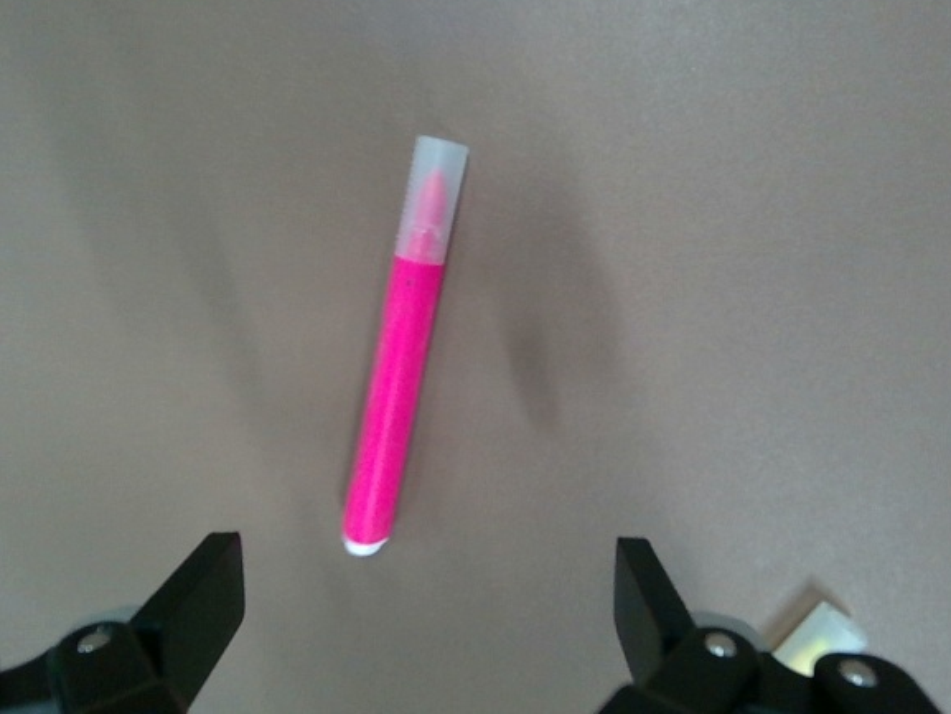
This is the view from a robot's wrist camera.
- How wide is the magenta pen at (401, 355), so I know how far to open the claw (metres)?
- 0.016 metres
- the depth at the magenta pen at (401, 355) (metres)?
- 0.194 metres
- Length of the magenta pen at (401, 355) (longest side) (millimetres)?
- 131 millimetres
